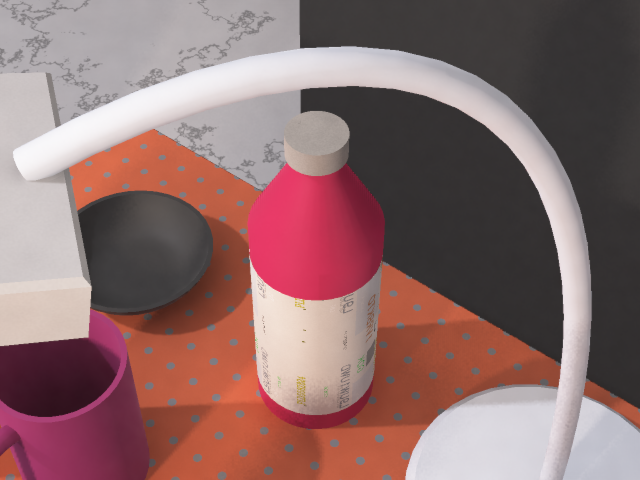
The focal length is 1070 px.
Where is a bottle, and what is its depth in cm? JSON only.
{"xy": [316, 278], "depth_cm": 51.5}
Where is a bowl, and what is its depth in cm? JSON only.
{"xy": [143, 250], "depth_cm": 70.1}
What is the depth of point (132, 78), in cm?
177.9
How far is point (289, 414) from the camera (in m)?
0.611
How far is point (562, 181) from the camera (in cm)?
37.0
